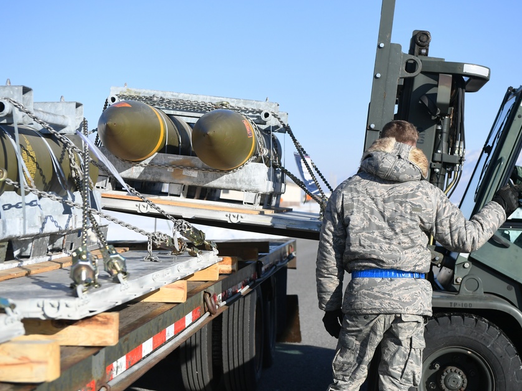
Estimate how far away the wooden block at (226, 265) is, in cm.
482.4
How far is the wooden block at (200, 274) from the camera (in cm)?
427.7
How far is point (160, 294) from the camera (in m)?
3.439
